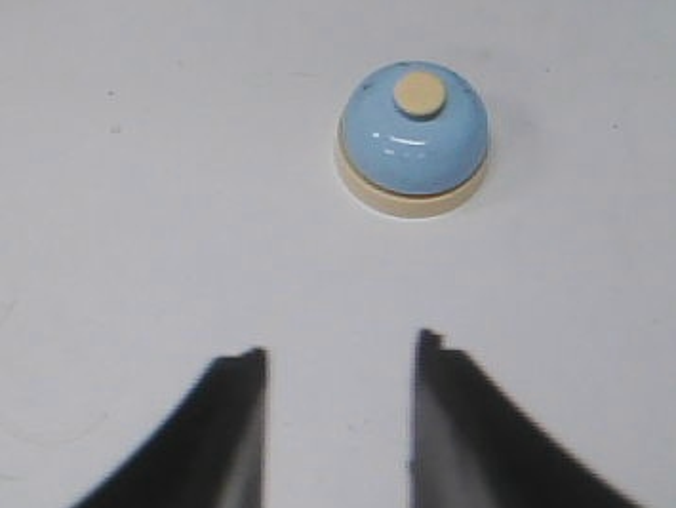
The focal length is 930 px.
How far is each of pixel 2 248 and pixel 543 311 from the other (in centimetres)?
21.0

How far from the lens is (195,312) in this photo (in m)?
0.35

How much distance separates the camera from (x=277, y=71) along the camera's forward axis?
0.41m

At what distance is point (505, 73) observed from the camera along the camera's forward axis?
1.341ft

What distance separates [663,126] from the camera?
396 mm

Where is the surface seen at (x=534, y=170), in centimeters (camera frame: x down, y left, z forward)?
(-3.5, -8.1, 38.6)

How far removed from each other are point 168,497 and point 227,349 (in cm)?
26.8

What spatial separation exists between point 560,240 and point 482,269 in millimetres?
34

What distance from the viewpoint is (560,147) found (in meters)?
0.39

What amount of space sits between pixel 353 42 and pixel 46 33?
0.450ft

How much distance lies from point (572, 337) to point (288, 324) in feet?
0.35

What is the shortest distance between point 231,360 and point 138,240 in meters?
0.26

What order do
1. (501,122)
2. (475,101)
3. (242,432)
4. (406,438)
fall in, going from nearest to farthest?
(242,432) → (406,438) → (475,101) → (501,122)

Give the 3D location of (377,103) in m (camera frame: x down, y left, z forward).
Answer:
(-0.058, -0.015, 0.356)

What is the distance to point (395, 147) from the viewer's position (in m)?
0.35

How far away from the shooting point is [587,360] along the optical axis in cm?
34.9

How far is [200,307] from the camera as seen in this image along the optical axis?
1.169 feet

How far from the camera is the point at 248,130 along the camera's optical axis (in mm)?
393

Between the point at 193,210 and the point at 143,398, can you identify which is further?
the point at 193,210

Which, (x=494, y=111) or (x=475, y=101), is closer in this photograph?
(x=475, y=101)

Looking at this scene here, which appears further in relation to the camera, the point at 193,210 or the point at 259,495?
the point at 193,210

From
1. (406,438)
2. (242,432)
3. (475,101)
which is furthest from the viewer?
(475,101)

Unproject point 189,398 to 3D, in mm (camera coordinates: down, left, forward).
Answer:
(16, 16, 103)
